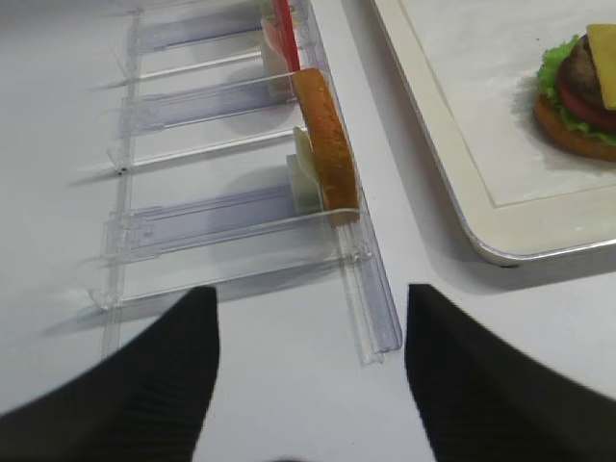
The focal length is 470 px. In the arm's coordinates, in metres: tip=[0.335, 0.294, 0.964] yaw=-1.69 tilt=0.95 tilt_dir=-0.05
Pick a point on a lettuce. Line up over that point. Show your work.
Lettuce: at (556, 55)
Going straight down, the gripper lands at: (337, 423)
Gap right in the image ~ 0.176 m
Gap up in the image ~ 0.249 m
Image right, in the arm's axes = (cos(yaw), sin(yaw)) = (cos(-1.69), sin(-1.69)) = (-0.119, -0.993)
Image up, in the arm's axes = (-sin(yaw), cos(yaw)) = (0.993, -0.119)
Move = gap right * image right + gap up * image up = 0.176 * (-0.119, -0.993) + 0.249 * (0.993, -0.119) = (0.226, -0.204) m
Target = tip + move = (0.335, 0.294) + (0.226, -0.204) = (0.561, 0.090) m
Distance to move = sqrt(0.226**2 + (-0.204)**2) = 0.304 m
Lined up already (within 0.02 m)? 0.304 >= 0.02, so no
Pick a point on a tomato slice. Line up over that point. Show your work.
Tomato slice: at (602, 119)
Going straight down, the gripper lands at: (337, 423)
Gap right in the image ~ 0.181 m
Gap up in the image ~ 0.175 m
Image right, in the arm's axes = (cos(yaw), sin(yaw)) = (cos(-1.69), sin(-1.69)) = (-0.119, -0.993)
Image up, in the arm's axes = (-sin(yaw), cos(yaw)) = (0.993, -0.119)
Move = gap right * image right + gap up * image up = 0.181 * (-0.119, -0.993) + 0.175 * (0.993, -0.119) = (0.152, -0.201) m
Target = tip + move = (0.335, 0.294) + (0.152, -0.201) = (0.487, 0.093) m
Distance to move = sqrt(0.152**2 + (-0.201)**2) = 0.252 m
Lined up already (within 0.02 m)? 0.252 >= 0.02, so no
